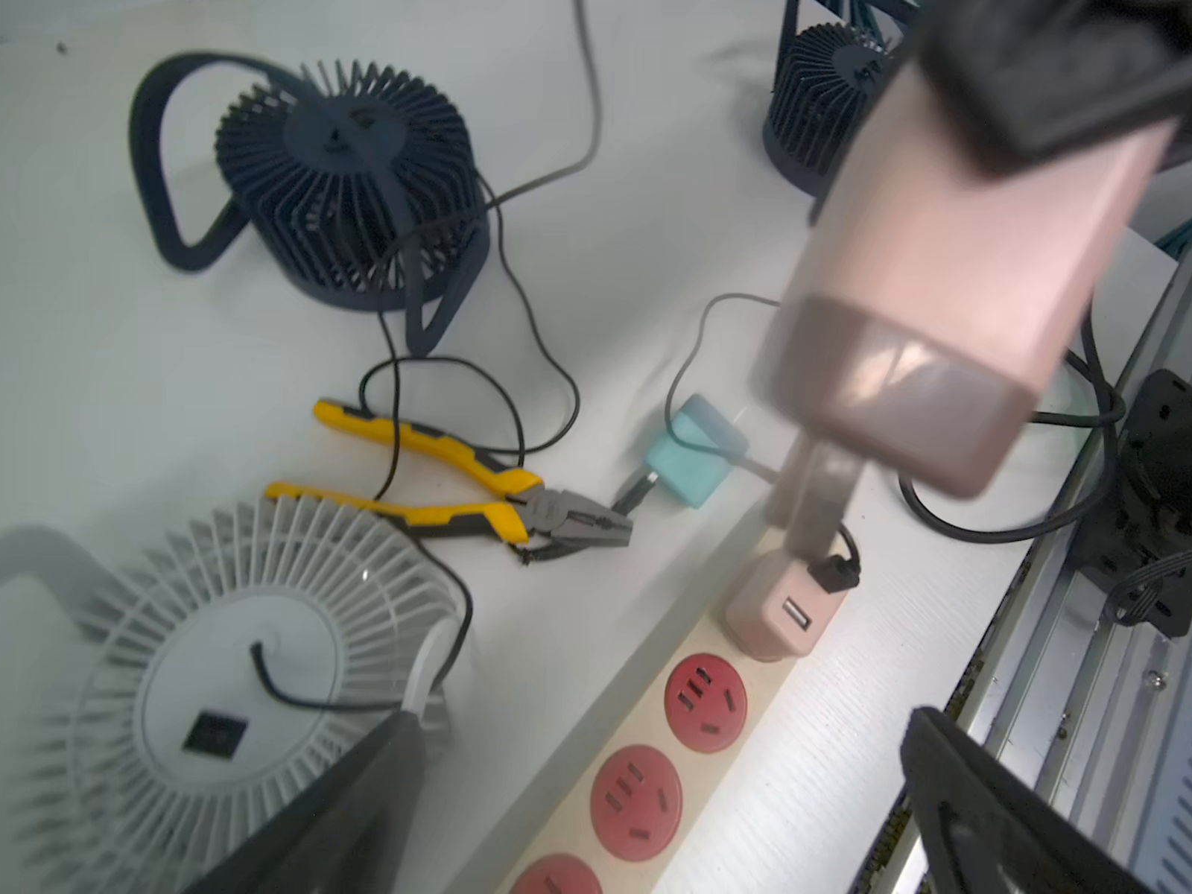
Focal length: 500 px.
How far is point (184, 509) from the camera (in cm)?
24.0
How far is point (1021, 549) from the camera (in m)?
0.312
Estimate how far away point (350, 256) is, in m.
0.269
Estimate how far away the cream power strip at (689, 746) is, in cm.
20.3
